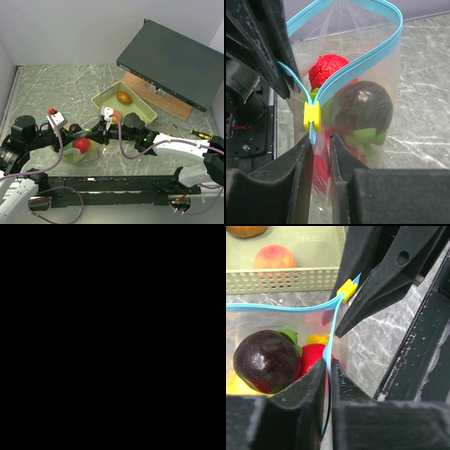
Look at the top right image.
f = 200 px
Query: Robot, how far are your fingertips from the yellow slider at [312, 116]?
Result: About 2.2 centimeters
